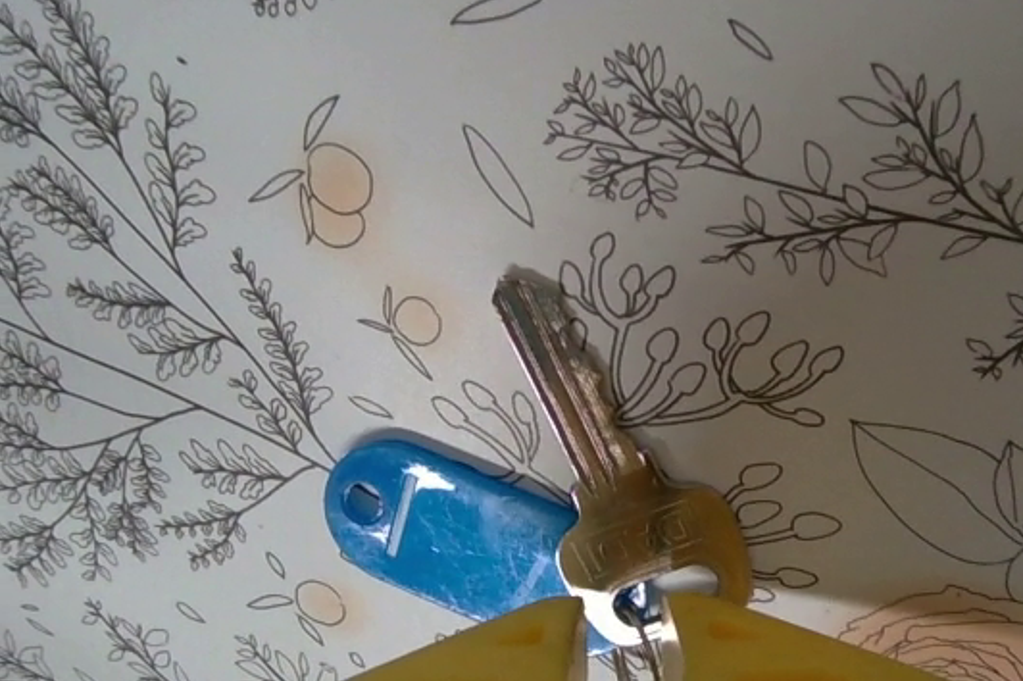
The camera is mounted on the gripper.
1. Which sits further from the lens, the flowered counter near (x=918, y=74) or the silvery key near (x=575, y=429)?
The silvery key.
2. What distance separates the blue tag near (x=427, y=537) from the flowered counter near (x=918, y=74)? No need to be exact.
About 87 millimetres.
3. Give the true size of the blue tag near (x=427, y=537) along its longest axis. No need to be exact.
About 38 millimetres.
